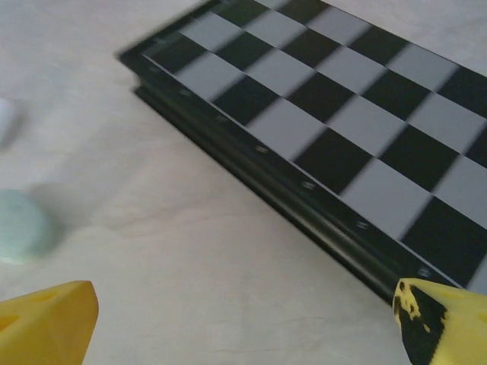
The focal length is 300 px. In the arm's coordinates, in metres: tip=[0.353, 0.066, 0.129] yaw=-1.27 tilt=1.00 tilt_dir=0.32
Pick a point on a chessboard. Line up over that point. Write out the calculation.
Chessboard: at (352, 127)
Spot straight below the gripper: (249, 329)
Gap right in the image ≈ 0.076 m
Gap up in the image ≈ 0.123 m
Image right, in the arm's axes = (cos(yaw), sin(yaw)) = (cos(-1.27), sin(-1.27)) = (0.296, -0.955)
Image up, in the arm's axes = (-sin(yaw), cos(yaw)) = (0.955, 0.296)
Move = gap right · image right + gap up · image up = 0.076 · (0.296, -0.955) + 0.123 · (0.955, 0.296) = (0.140, -0.036) m
New position = tip + move = (0.353, 0.066) + (0.140, -0.036) = (0.493, 0.030) m
Distance to move = √(0.140² + (-0.036)²) = 0.145 m
Lined up already (within 0.02 m)? 0.145 ≥ 0.02, so no
